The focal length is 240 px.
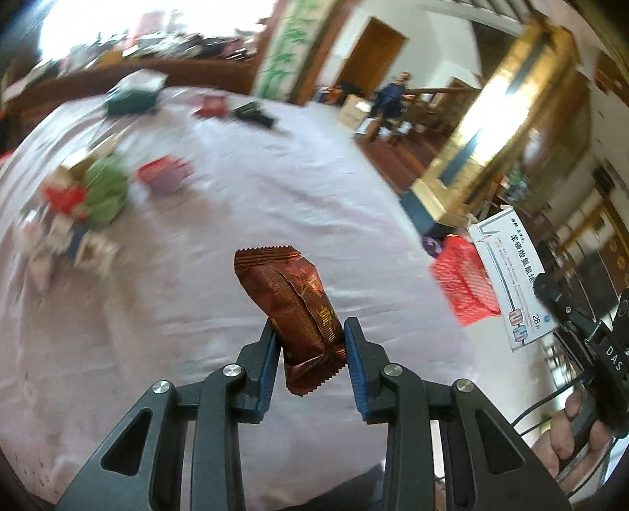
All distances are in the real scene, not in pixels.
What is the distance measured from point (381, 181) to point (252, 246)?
2434 millimetres

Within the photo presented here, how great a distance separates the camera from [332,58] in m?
3.243

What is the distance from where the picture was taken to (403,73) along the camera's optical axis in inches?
85.94

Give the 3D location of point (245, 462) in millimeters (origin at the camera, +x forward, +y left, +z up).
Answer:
(146, 57, -169)

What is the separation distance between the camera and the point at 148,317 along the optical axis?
18.8 cm

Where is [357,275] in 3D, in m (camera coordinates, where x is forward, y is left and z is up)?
(0.322, -0.060, -0.019)

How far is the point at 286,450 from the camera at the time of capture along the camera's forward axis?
0.165 meters

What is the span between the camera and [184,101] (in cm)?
46.6

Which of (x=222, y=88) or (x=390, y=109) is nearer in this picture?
(x=222, y=88)

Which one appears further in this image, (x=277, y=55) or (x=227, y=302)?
(x=277, y=55)

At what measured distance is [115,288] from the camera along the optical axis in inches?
7.33

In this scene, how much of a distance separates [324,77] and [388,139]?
2.143 m

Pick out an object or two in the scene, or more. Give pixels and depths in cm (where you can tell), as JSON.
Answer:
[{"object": "dark green box", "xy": [134, 94]}, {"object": "brown snack wrapper", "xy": [299, 311], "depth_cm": 9.6}, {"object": "pale tablecloth", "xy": [244, 220], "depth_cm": 30.7}, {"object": "small red packet", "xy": [165, 175], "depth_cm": 26.2}, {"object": "green bag", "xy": [104, 193]}]

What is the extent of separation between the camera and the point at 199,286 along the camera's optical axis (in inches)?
9.05

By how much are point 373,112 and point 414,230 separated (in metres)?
1.667

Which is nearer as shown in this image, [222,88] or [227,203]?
[227,203]

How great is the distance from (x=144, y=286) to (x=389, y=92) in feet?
10.112

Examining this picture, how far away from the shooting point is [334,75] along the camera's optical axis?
3552 mm
